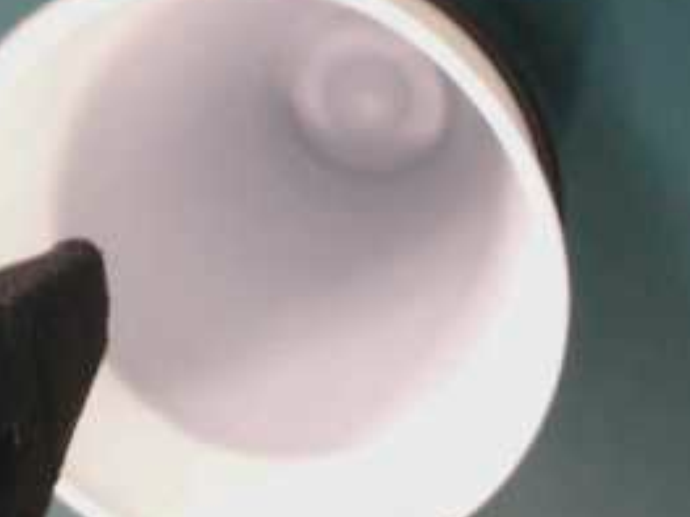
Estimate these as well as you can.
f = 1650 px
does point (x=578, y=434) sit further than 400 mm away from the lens No.
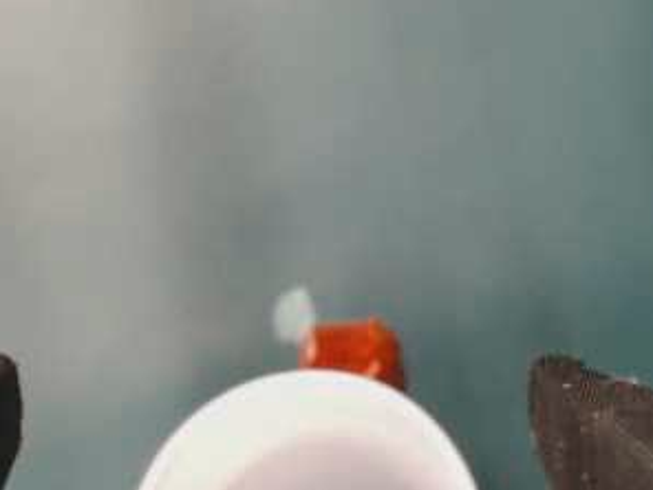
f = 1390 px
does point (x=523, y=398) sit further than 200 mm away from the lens Yes.
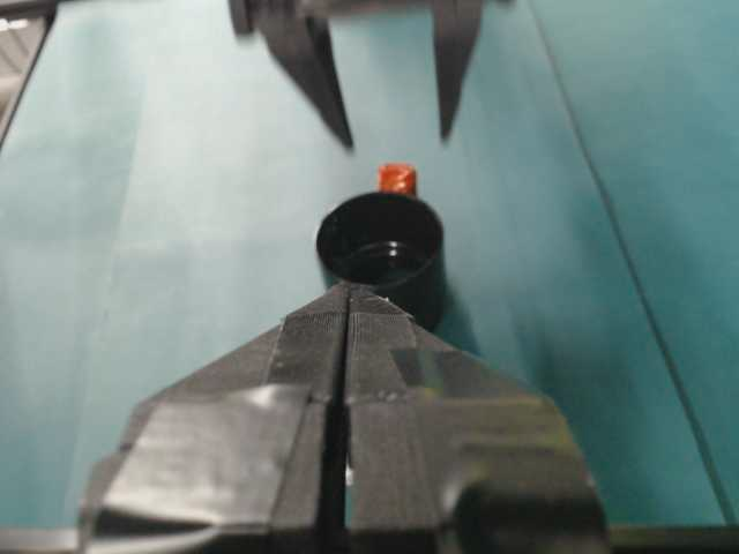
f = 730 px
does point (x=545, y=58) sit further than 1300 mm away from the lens No.
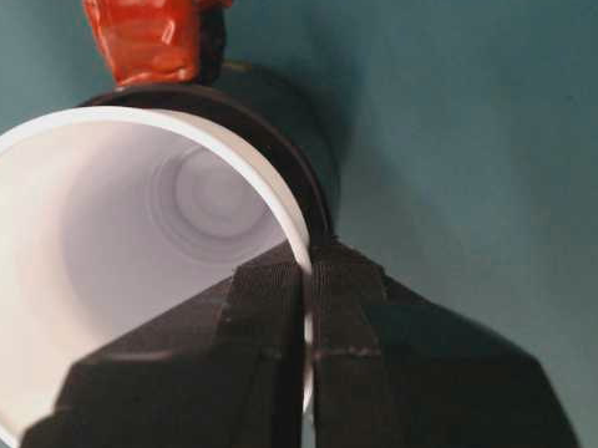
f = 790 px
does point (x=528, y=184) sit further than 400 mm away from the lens No.
